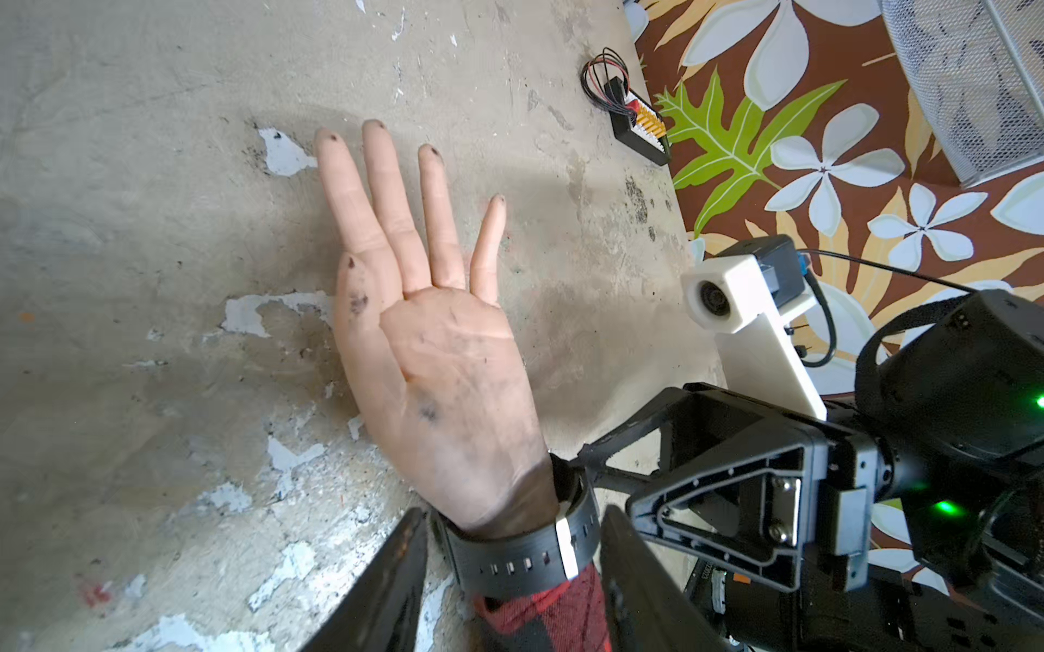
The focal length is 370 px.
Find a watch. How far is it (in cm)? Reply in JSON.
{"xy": [513, 566], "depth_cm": 14.6}
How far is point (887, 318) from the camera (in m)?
0.495
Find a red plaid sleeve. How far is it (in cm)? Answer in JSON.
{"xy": [556, 621], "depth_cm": 16.8}
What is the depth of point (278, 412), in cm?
14.8
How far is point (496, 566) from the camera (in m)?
0.147
